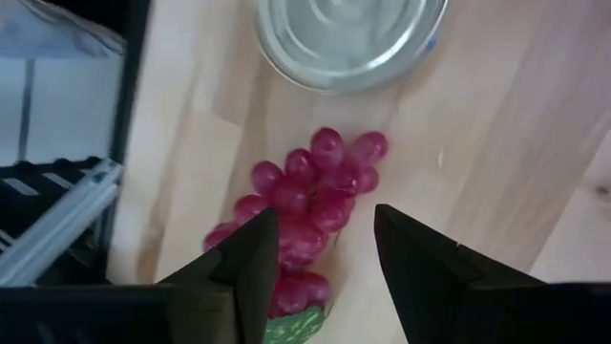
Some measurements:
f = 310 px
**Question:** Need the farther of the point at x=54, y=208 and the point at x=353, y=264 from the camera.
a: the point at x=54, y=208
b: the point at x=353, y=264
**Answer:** a

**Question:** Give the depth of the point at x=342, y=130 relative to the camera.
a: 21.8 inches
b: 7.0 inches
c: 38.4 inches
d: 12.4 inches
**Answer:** b

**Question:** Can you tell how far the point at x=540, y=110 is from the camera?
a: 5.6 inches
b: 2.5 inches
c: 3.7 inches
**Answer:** a

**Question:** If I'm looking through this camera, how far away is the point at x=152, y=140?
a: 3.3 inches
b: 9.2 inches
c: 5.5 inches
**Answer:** b

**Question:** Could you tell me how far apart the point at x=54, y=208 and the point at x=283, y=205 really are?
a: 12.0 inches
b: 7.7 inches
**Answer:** b

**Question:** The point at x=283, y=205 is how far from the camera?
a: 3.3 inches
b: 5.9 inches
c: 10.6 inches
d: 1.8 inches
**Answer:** b

